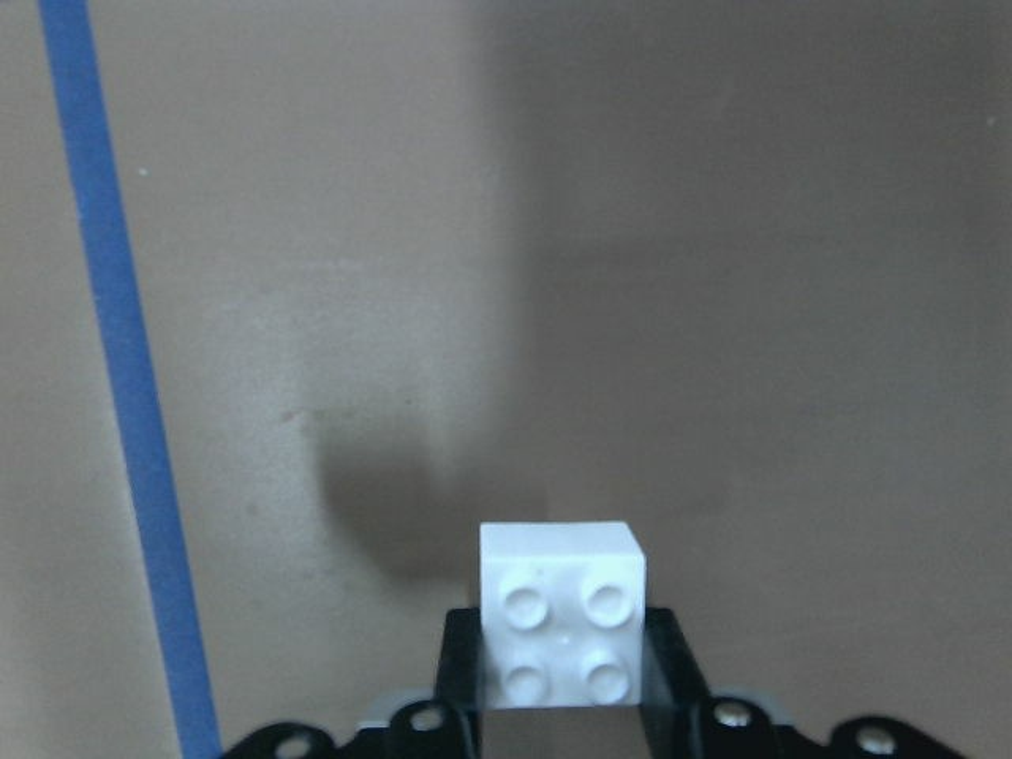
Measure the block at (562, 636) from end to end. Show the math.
Actual span ≈ 3.5 cm
Edge pixels: (562, 524), (562, 706)
Apparent span = 706 - 524 = 182 px
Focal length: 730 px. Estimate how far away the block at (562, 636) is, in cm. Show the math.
Distance from the camera = focal length × actual span / apparent span = 730 × 3.5 / 182 = 14.0 cm
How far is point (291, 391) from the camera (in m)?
0.168
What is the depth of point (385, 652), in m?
0.136
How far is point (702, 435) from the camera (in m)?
0.173
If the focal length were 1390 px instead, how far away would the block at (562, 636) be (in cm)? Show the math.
Distance from the camera = focal length × actual span / apparent span = 1390 × 3.5 / 182 = 26.7 cm
